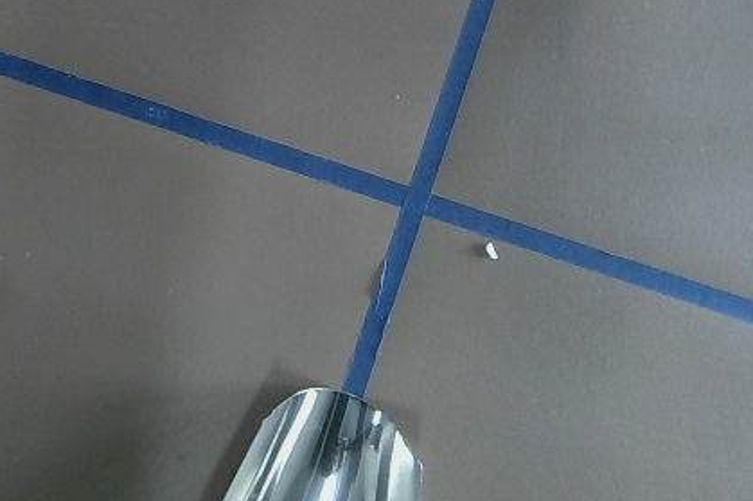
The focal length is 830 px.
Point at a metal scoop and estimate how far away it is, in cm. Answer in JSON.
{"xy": [326, 483], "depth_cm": 34.6}
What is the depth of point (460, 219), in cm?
36.7
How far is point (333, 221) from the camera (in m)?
0.364
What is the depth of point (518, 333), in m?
0.367
